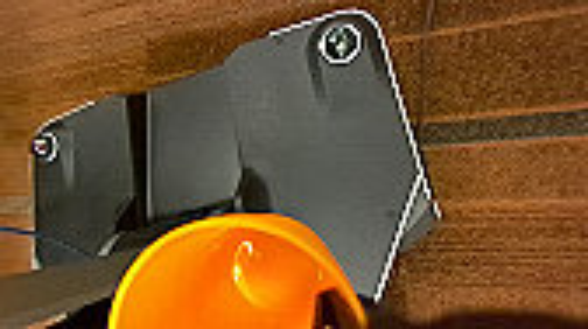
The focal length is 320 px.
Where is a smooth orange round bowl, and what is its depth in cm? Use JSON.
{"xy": [236, 271], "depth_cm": 15.5}
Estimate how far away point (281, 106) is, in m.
0.447
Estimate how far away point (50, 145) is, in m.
0.557
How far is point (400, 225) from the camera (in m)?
0.381
